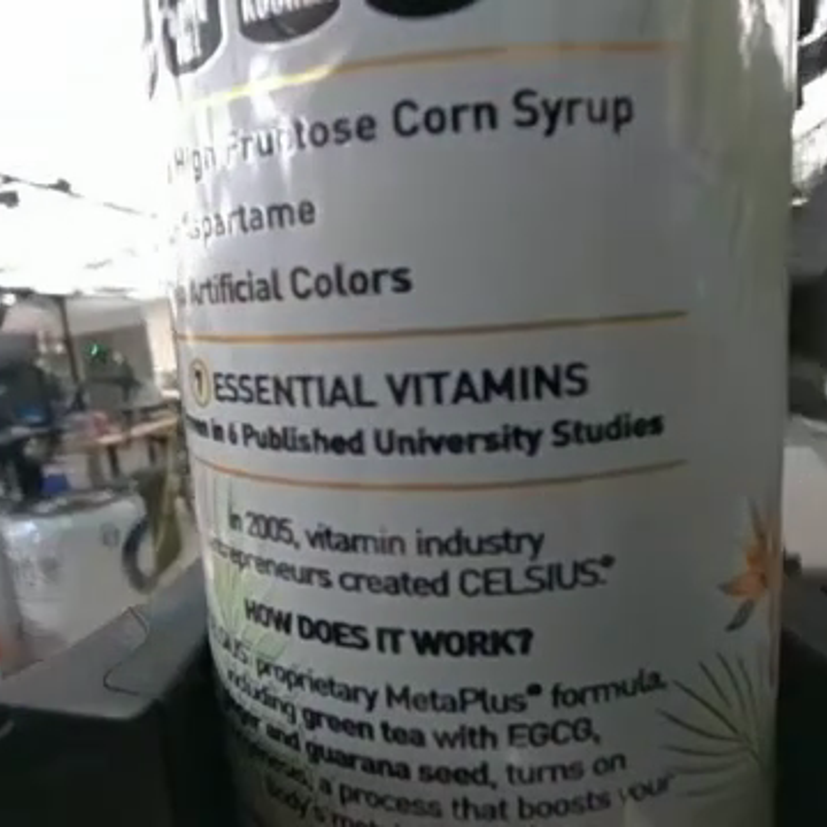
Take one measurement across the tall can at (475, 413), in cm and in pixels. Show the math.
Real size ~ 5.2 cm
Edge pixels: (187, 413), (784, 413)
Apparent size = 784 - 187 = 597 px
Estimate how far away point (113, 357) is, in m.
4.961
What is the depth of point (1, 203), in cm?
482.7
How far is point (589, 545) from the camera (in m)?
0.056
